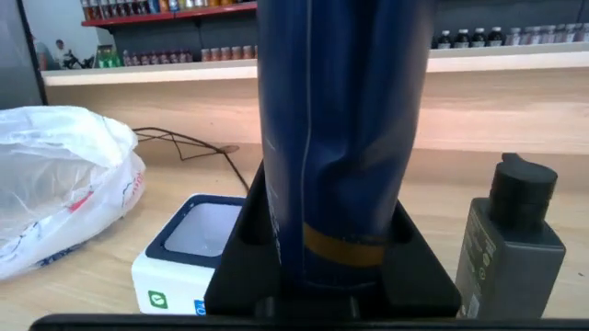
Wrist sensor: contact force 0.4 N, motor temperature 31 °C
in the picture how much farther away the spot at (566, 134) is than the point seen at (189, 257) -> My estimate is 23.9 centimetres.
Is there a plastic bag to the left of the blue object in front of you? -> Yes, there is.
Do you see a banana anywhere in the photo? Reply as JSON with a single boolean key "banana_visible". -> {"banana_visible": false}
Distance from camera: which is greater, the spot at (86, 115) or the point seen at (342, 138)? -> the spot at (86, 115)
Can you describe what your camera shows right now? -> A dark blue object with a gold-coloured band fills the middle of my view, right by my black gripper, above a light wooden surface. A white plastic bag and a white box-shaped object with a dark-rimmed top are on the left, and a dark grey bottle with a black pump top is on the right. Shelves lined with small bottles and containers run along the back.
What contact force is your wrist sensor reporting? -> 0.4 N
